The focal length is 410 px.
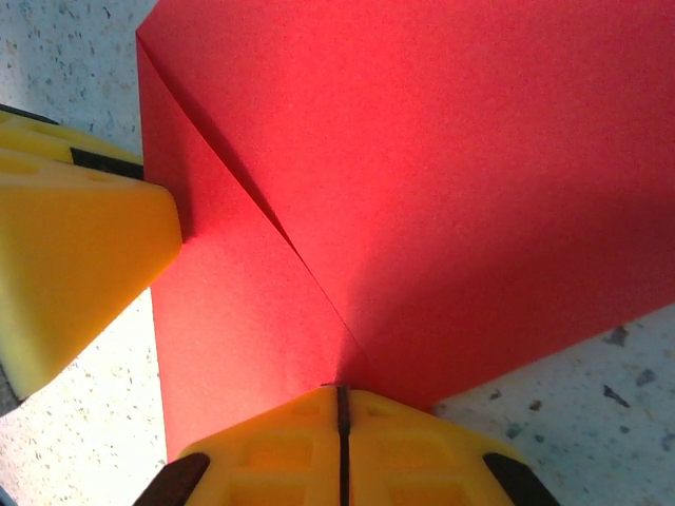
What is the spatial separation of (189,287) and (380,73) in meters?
0.073

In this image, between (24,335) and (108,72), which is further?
(108,72)

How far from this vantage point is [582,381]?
66 millimetres

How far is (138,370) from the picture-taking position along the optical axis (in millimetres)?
142

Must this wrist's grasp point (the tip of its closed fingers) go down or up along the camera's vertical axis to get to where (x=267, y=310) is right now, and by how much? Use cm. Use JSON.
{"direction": "up", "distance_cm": 2.2}

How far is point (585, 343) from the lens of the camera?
64mm

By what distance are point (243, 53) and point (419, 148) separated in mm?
43

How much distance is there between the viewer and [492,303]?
0.229 ft

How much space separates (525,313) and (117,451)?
17.1cm

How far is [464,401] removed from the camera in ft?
0.256

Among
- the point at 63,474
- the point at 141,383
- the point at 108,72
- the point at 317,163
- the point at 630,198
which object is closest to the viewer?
the point at 630,198

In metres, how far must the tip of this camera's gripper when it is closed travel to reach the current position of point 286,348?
0.019

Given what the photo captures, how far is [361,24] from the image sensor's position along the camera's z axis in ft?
0.228

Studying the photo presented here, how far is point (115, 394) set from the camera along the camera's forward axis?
15.5 cm

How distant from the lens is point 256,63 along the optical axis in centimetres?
8.3

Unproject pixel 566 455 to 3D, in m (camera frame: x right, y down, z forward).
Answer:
(0.039, 0.034, 0.070)

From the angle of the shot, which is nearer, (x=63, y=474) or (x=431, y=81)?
(x=431, y=81)

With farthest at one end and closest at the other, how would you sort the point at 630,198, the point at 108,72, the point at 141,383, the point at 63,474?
the point at 63,474, the point at 141,383, the point at 108,72, the point at 630,198

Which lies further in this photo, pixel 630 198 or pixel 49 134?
pixel 49 134

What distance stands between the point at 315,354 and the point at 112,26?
0.099 metres

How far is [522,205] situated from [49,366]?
8.0cm

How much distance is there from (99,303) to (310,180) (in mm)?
44

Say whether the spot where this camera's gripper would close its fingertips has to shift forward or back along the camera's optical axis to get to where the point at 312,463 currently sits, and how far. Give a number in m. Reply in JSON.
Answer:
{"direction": "back", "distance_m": 0.032}

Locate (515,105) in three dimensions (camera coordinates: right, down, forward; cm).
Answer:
(2.6, -2.2, 6.1)

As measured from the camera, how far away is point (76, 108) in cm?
12.4

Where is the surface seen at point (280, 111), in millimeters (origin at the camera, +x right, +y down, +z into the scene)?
(-12, -29, 83)

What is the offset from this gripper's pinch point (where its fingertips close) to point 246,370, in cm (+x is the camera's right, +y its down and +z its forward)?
(-2.5, -0.6, 1.3)
